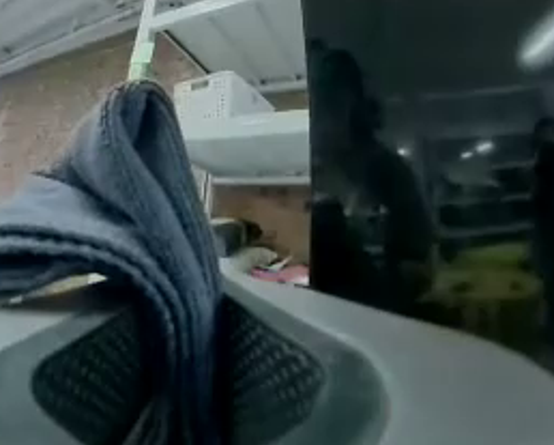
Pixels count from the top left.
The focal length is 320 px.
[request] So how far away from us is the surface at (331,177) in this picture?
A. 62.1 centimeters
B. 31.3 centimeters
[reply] B
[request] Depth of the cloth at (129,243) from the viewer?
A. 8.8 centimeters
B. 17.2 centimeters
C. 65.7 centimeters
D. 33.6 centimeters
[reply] A
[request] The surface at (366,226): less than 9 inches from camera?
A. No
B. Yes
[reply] A
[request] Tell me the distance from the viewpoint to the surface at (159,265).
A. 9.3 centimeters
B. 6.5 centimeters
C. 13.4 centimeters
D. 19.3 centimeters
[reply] A
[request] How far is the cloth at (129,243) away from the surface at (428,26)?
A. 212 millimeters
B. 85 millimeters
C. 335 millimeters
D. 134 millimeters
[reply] C
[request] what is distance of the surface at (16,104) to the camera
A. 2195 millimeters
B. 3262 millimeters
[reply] A
